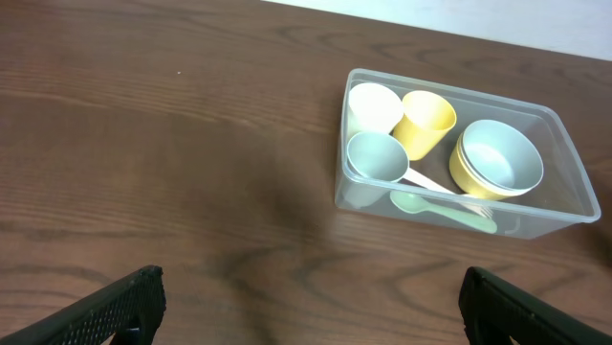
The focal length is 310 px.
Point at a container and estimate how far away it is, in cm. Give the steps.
Pixel: (538, 220)
Edges: (339, 137), (588, 178)
Apparent size = sqrt((588 - 339)**2 + (178 - 137)**2) = 252 px
Actual size ~ 32.3 cm
Depth = focal length * actual size / apparent size = 310 * 32.3 / 252 = 39.7 cm
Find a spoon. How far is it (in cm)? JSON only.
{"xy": [408, 201], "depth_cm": 37.4}
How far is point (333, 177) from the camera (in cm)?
45.3
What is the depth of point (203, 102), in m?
0.492
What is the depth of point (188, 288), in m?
0.348
